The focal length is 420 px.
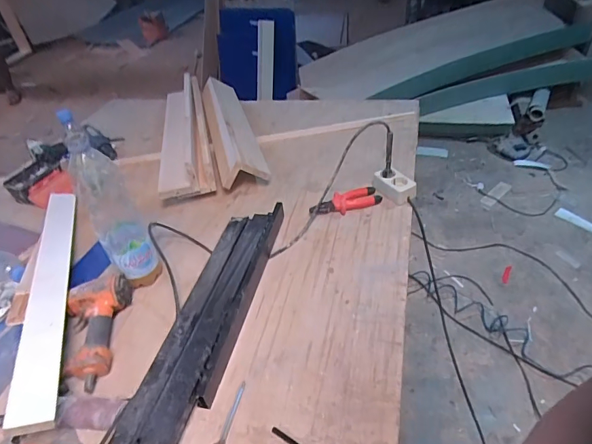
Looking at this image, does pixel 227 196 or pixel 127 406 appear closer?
pixel 127 406

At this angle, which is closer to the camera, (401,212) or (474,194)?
(401,212)

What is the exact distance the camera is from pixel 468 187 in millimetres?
2202

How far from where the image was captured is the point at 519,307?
5.238 feet

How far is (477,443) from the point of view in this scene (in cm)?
127.2

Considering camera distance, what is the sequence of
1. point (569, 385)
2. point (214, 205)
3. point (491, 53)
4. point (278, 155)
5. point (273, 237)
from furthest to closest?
point (491, 53), point (569, 385), point (278, 155), point (214, 205), point (273, 237)

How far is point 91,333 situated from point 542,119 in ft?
8.249

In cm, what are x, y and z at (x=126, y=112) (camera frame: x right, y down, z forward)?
(-61.3, -39.7, 153.1)

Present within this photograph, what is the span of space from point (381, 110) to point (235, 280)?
2.728ft

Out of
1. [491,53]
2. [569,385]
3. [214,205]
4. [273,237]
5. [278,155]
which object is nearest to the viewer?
[273,237]

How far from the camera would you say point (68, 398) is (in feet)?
2.199

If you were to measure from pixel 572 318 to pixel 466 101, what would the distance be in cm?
141.8

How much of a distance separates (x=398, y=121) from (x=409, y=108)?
10.3 centimetres

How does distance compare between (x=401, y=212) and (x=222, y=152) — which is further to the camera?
(x=222, y=152)

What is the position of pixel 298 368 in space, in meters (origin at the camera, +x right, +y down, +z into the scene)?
(0.004, 0.243, 0.685)

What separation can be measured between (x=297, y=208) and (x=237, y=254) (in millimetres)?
246

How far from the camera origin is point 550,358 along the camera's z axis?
145.6 cm

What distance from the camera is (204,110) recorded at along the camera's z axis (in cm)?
138.0

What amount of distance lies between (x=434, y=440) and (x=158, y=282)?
1.019 metres

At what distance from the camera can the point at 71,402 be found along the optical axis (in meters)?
0.661

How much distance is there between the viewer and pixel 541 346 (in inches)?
58.75

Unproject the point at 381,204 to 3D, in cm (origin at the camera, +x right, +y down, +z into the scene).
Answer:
(20.3, -4.3, 98.9)

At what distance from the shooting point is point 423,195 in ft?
7.256
